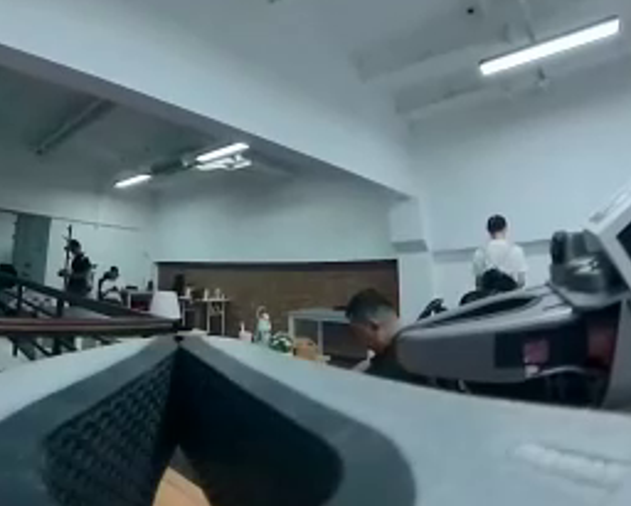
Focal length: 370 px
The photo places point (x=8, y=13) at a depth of 103 centimetres.
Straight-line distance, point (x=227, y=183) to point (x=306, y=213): 167 centimetres.
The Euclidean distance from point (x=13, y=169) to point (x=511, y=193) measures 730 centimetres.
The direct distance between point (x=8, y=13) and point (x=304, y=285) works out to 524 centimetres.
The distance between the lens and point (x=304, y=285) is 592 centimetres.
